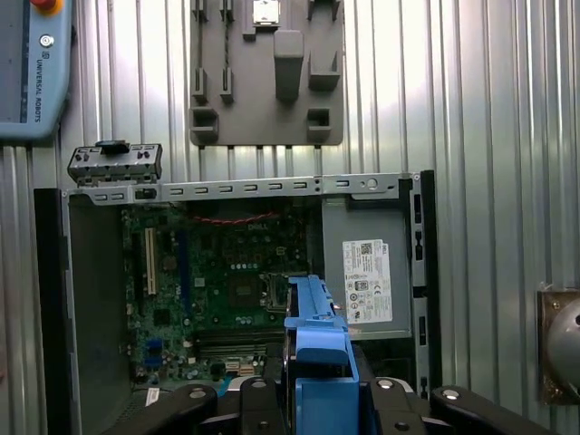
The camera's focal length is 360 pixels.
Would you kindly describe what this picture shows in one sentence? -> The picture shows an open computer case containing a green circuit board, resting on a ridged metallic surface, with a black and blue gripper in the foreground and a dark grey fixture above the case.
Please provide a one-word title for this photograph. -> Disassembly
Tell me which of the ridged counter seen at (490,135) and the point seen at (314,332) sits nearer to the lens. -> The point seen at (314,332).
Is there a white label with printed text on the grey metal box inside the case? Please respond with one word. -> Yes
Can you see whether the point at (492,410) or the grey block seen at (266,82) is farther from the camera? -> The grey block seen at (266,82).
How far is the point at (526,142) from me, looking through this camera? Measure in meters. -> ~0.495 m.
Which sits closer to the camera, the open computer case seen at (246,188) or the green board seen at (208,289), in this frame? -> The open computer case.
